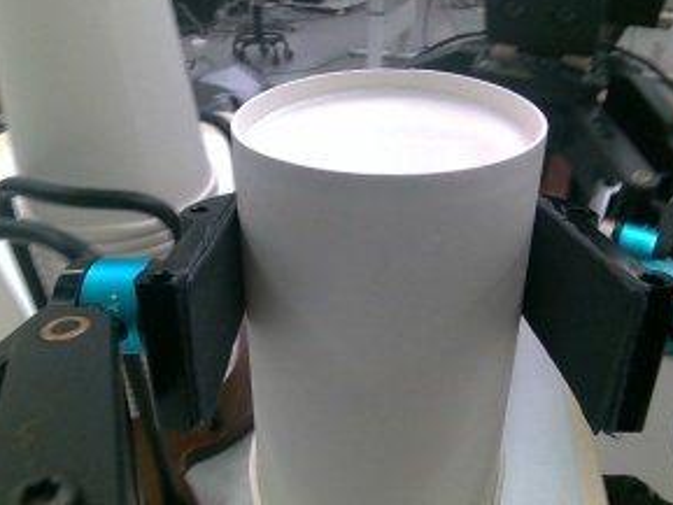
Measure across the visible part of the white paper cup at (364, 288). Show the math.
Physical size ≈ 4.8 cm
Edges: (248, 294), (522, 282)
Apparent size = √((522 − 248)² + (294 − 282)²) = 274 px
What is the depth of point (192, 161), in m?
0.191
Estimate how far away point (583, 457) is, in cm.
22.5
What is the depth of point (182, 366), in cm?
7.2
